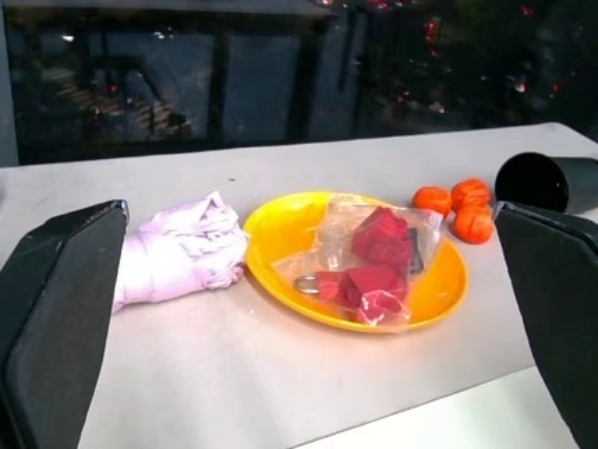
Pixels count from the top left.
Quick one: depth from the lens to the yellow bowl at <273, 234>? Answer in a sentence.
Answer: That's 50.9 centimeters.
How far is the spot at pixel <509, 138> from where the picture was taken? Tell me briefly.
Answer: About 85.4 centimeters from the camera.
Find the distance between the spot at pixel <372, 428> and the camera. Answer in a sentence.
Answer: I'd estimate 35.7 centimeters.
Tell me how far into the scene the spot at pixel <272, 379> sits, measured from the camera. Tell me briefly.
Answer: About 37.9 centimeters from the camera.
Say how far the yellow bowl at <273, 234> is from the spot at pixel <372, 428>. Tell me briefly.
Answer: Roughly 20.6 centimeters.
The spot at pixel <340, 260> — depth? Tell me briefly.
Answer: 46.6 centimeters, roughly.
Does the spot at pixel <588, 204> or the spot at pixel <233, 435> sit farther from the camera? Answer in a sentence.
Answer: That's the spot at pixel <588, 204>.
